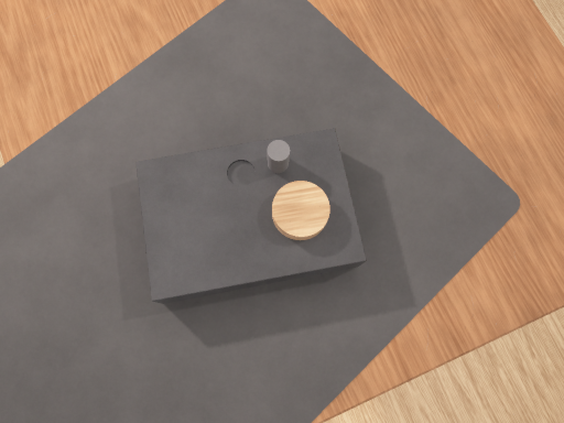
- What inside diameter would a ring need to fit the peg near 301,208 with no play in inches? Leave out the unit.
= 1.7
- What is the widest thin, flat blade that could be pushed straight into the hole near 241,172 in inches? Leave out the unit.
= 0.9
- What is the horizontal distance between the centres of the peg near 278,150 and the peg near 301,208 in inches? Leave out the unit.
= 1.8
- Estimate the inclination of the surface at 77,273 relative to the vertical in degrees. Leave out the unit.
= 90
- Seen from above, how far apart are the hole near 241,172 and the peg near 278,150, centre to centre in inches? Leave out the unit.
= 1.2
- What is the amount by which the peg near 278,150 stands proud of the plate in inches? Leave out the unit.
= 1.1
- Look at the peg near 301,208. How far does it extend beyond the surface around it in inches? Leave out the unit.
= 0.6
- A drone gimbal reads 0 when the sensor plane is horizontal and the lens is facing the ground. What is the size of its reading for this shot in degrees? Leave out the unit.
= 15
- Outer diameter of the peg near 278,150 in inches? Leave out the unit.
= 0.7
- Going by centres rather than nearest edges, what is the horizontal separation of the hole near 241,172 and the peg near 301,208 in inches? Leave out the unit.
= 2.3
